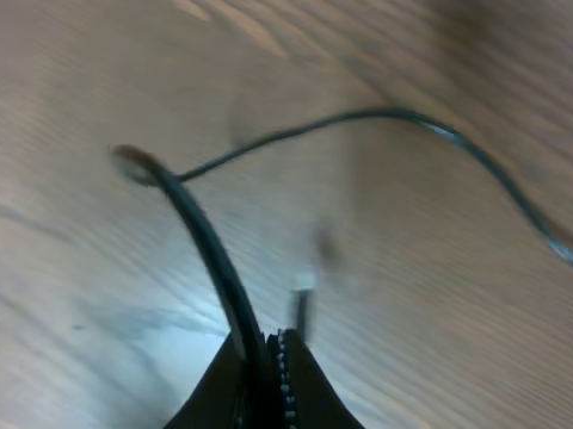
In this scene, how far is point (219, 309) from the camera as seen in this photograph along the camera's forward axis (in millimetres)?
262

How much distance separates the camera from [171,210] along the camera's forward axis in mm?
263

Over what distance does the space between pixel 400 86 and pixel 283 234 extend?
12.2cm

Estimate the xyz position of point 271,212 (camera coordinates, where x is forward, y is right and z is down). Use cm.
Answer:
(25.9, -1.0, -0.1)

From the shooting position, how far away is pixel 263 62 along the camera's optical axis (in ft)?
0.845

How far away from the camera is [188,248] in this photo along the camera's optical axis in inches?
10.36

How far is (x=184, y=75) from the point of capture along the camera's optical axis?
261mm

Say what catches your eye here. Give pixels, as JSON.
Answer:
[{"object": "thin black cable", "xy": [203, 238]}]

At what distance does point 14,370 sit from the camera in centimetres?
27.2

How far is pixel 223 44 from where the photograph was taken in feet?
0.850

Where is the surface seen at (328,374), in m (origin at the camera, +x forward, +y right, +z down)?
(0.259, 0.028, 0.107)

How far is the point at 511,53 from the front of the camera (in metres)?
0.248

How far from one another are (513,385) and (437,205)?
12.4 cm

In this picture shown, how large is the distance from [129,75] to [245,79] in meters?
0.082
